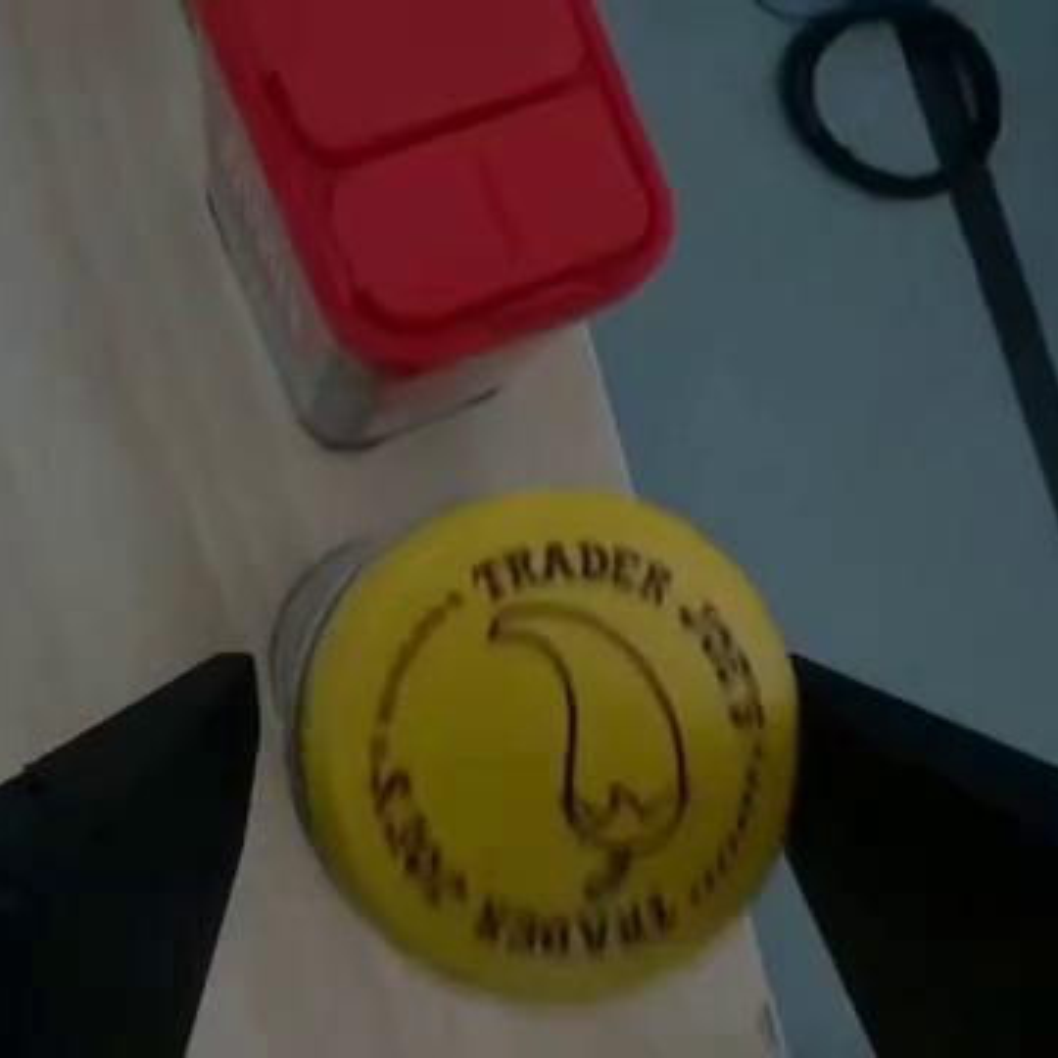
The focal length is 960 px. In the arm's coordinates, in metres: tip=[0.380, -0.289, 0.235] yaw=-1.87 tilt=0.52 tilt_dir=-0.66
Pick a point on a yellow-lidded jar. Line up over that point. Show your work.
Yellow-lidded jar: at (542, 730)
Going straight down, the gripper lands at: (509, 694)
Error right in the picture ≈ -0.004 m
Error up in the picture ≈ -0.002 m
Picture right, in the arm's axes = (cos(yaw), sin(yaw)) = (cos(-1.87), sin(-1.87)) = (-0.295, -0.956)
Picture up, in the arm's axes = (-sin(yaw), cos(yaw)) = (0.956, -0.295)
Move = error right × picture right + error up × picture up = -0.004 × (-0.295, -0.956) + (-0.002) × (0.956, -0.295) = (-0.001, 0.004) m
Target = tip + move = (0.380, -0.289) + (-0.001, 0.004) = (0.379, -0.285) m
Distance to move = √((-0.001)² + 0.004²) = 0.004 m
Lined up before moving (within 0.02 m)? 0.004 < 0.02, so yes
